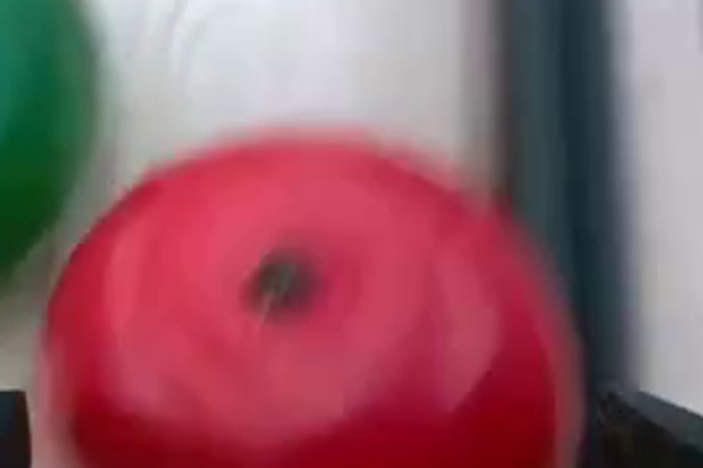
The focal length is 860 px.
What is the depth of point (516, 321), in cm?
10.5
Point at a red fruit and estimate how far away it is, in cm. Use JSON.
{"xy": [313, 384], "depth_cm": 9.9}
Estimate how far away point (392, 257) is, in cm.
10.3
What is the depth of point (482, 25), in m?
0.190
